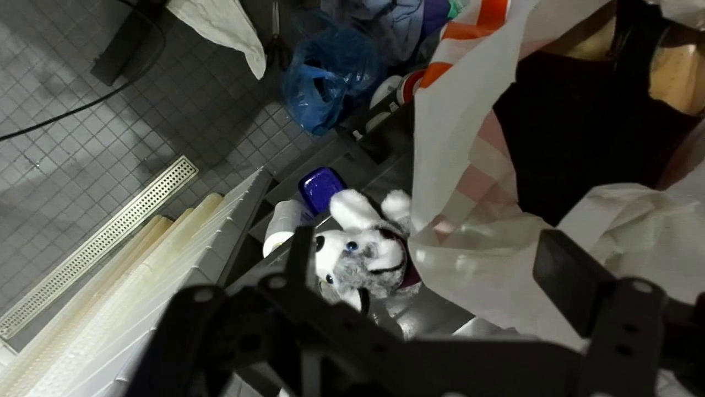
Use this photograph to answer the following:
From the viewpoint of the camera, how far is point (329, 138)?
4.024ft

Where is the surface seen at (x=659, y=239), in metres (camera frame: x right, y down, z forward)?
(0.165, 0.022, 0.219)

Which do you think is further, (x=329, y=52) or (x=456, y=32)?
(x=329, y=52)

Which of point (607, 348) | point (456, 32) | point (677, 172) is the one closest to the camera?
point (607, 348)

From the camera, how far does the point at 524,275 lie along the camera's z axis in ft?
0.720

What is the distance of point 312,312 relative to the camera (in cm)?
9.5

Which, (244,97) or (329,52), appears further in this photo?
(244,97)

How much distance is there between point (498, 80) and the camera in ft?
0.741

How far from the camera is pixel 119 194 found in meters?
1.326

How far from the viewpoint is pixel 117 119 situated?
4.128 ft

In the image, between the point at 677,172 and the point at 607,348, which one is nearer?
the point at 607,348

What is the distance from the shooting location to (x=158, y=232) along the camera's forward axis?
1.210 meters

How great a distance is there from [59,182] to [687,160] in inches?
60.87

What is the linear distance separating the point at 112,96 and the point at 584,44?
4.290ft

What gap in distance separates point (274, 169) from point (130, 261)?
0.537m

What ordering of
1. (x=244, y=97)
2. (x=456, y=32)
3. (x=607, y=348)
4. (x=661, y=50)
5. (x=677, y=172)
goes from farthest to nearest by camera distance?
(x=244, y=97), (x=677, y=172), (x=661, y=50), (x=456, y=32), (x=607, y=348)

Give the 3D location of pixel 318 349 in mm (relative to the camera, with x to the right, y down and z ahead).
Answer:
(-8, 34, 90)

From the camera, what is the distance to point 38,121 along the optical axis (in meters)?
1.223

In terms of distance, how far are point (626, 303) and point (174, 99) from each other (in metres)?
1.376

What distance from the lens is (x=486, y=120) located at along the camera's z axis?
0.296 m

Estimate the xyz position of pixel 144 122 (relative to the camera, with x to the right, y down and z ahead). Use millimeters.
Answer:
(-658, -241, 1276)

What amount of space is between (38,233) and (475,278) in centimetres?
154.9
